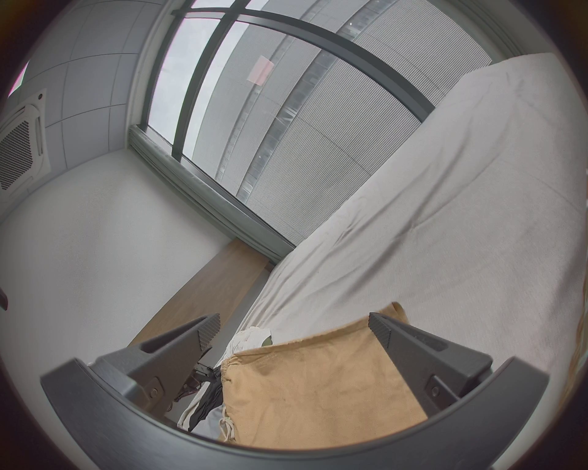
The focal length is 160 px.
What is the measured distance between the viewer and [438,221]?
208 millimetres

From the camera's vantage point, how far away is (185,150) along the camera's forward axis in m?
1.349

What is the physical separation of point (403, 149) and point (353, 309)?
0.740m

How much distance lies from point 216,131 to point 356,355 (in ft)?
5.249

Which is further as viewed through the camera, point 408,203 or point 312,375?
point 408,203

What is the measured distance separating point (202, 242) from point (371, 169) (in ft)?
4.763

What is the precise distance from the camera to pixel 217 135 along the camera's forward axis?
1.141 metres

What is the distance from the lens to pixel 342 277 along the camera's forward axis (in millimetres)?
371

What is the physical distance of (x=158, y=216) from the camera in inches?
45.93

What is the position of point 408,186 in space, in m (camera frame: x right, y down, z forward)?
(0.316, -0.136, 0.366)

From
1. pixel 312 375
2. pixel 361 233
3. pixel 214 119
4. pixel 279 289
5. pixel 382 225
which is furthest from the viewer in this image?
pixel 214 119

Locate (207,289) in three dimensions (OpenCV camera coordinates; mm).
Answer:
(-624, 388, 1026)

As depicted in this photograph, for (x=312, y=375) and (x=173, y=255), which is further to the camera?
(x=173, y=255)

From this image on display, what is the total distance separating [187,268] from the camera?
1085 mm

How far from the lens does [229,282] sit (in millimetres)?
1151

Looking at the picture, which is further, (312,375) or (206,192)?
(206,192)

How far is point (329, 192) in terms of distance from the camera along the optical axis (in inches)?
42.44

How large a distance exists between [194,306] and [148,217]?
0.908m

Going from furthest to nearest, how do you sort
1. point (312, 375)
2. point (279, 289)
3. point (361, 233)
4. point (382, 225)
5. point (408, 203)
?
point (279, 289) > point (361, 233) > point (382, 225) > point (408, 203) > point (312, 375)

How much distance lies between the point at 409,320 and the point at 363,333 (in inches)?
2.87

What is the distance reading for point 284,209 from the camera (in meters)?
1.286

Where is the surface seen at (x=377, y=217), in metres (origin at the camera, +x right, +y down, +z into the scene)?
(0.241, -0.054, 0.425)

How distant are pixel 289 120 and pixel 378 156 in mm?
625
